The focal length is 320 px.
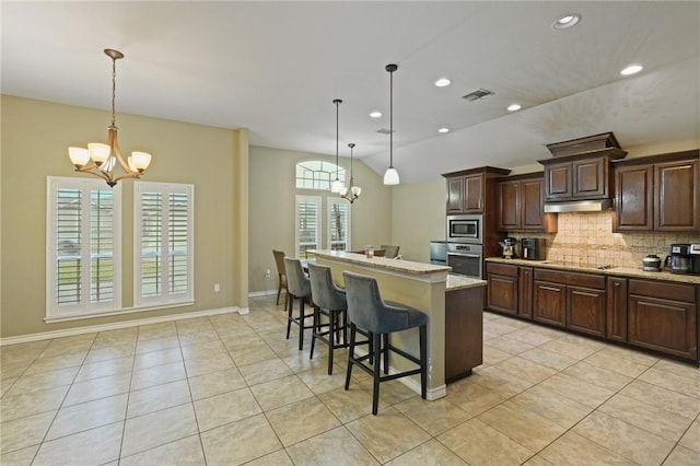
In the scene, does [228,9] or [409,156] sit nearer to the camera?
[228,9]

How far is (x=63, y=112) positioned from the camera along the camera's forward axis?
428 cm

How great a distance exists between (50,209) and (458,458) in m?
5.38

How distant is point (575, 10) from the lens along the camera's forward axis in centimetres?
236

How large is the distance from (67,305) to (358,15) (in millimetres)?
5010

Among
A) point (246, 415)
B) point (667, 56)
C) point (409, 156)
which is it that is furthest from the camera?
point (409, 156)

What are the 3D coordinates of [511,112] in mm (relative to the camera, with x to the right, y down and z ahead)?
(2268, -1699, 4488)

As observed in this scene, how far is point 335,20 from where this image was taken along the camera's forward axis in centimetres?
251

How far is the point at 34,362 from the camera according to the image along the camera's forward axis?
3.46 metres

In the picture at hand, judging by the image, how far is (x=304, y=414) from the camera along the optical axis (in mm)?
2523

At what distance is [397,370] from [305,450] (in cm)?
128

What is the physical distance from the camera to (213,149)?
209 inches

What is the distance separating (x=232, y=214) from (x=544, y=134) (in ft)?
16.6

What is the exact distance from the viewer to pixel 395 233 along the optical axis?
8.31m

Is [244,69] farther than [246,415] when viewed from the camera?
Yes

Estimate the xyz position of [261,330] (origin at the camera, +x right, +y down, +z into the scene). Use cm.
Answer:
(-124, 137, 448)

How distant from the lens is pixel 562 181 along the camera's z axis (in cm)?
458

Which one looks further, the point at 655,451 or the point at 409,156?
the point at 409,156

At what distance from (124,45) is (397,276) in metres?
3.28

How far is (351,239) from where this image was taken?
25.4 feet

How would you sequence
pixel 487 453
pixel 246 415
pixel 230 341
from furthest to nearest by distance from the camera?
pixel 230 341
pixel 246 415
pixel 487 453

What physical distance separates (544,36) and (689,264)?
316 centimetres

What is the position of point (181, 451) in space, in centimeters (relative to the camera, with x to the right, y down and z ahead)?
(-111, 144, 211)
